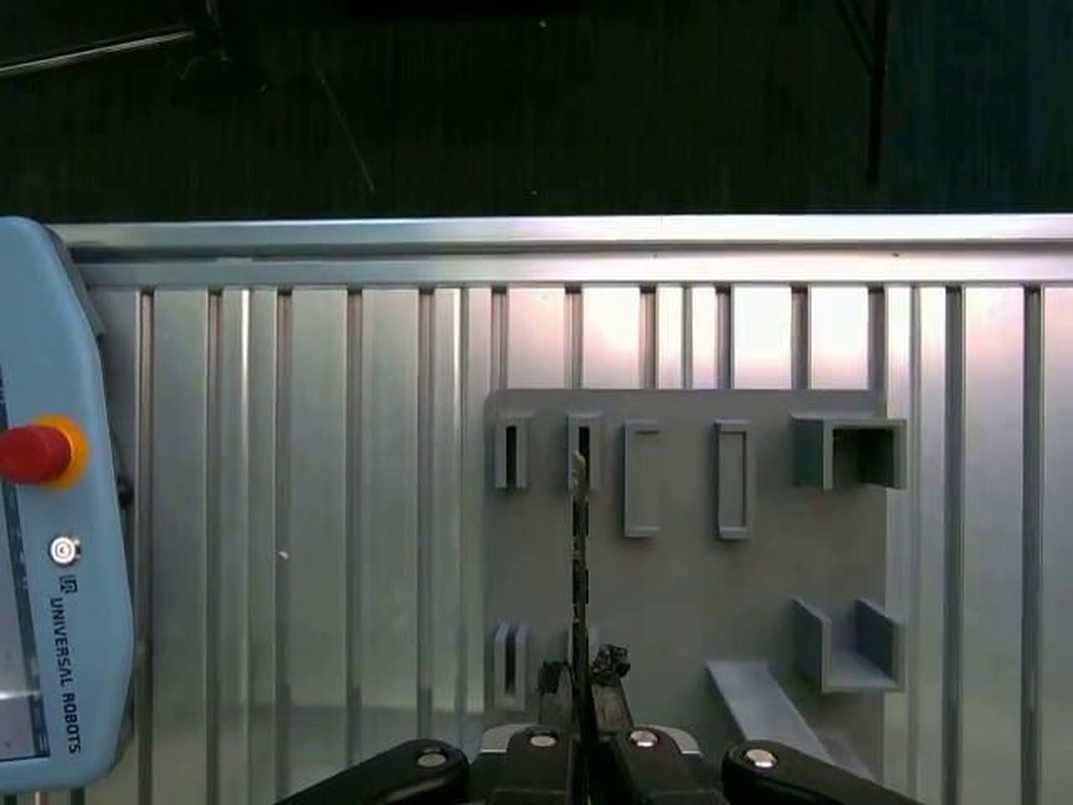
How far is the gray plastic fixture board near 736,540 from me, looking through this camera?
Roughly 340 millimeters from the viewpoint.

